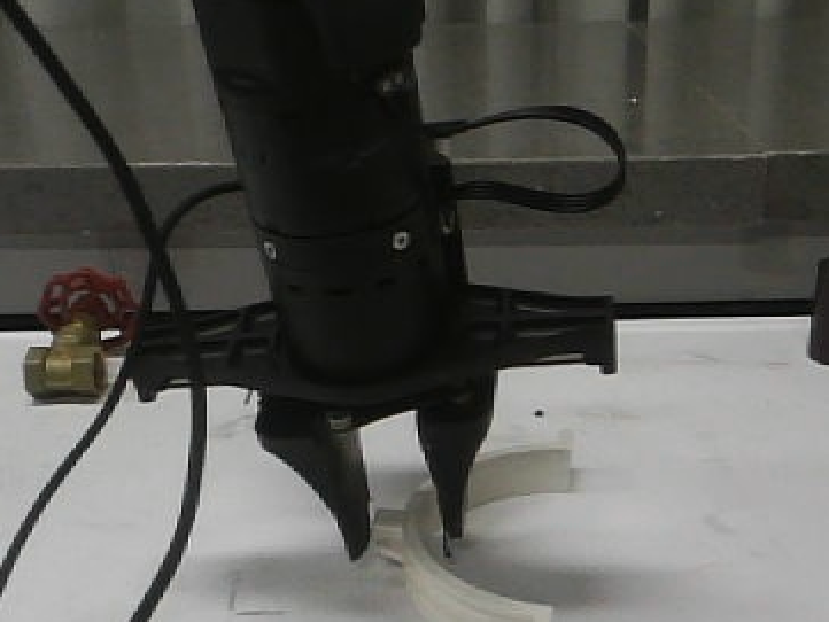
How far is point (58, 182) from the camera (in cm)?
62.0
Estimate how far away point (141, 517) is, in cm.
46.7
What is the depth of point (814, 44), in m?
1.30
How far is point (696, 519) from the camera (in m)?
0.46
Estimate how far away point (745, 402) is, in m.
0.56
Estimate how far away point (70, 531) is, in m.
0.46
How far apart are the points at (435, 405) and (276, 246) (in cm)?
7.4
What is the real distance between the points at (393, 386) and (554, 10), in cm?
102.4
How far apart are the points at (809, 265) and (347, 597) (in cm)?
37.6
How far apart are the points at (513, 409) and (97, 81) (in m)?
0.90
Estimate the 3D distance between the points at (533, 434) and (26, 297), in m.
0.33
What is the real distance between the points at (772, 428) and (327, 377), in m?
0.26
